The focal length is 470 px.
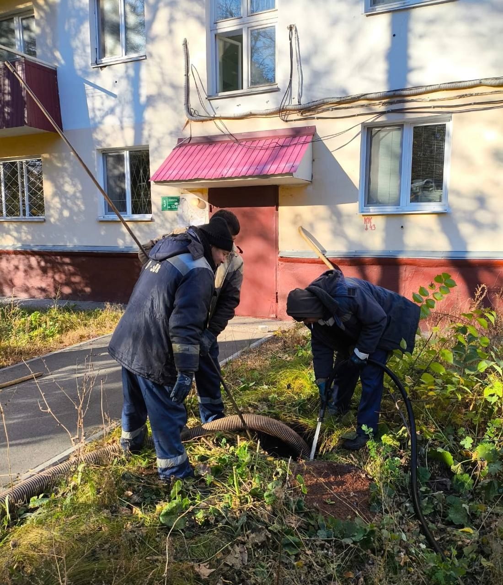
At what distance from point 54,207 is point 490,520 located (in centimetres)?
975

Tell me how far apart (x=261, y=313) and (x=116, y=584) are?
6345 mm

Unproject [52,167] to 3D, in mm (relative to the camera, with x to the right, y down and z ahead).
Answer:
(-4221, -2657, 9969)

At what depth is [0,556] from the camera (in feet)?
7.45

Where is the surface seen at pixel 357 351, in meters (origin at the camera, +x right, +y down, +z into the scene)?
(0.76, 0.42, 3.39)

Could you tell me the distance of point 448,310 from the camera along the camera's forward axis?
6809 millimetres

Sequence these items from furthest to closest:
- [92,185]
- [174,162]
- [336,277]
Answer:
[92,185] → [174,162] → [336,277]

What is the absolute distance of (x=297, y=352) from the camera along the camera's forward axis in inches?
222

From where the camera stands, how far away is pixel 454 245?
678cm

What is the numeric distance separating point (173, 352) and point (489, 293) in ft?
17.8

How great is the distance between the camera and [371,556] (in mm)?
2459

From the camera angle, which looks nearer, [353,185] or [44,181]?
[353,185]

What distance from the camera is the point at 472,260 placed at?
6.66m

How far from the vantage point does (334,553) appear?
8.09ft

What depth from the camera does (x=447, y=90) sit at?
6562 millimetres

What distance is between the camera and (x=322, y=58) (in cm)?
726

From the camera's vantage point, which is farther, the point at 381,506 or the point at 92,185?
the point at 92,185

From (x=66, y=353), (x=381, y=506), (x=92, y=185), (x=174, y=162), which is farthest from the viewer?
(x=92, y=185)

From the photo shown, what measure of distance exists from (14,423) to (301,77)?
20.8 ft

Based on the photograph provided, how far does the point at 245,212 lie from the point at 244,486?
19.2 ft

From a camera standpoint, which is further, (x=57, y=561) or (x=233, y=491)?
(x=233, y=491)

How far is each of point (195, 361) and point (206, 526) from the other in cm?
92

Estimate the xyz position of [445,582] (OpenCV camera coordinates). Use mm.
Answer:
(957, 1436, 2318)
